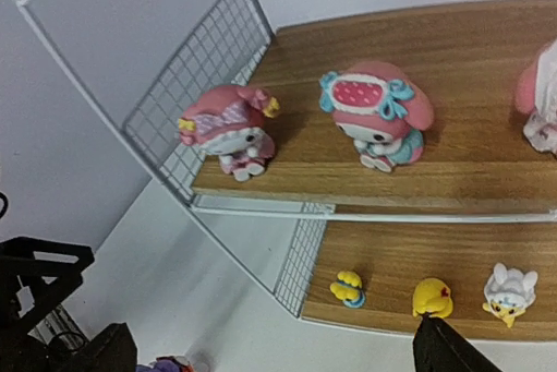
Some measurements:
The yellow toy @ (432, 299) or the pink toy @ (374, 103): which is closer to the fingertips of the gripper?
the pink toy
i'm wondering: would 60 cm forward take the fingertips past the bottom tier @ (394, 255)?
yes
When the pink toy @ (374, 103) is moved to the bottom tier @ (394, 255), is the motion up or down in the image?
down
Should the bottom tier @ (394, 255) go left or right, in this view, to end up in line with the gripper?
left
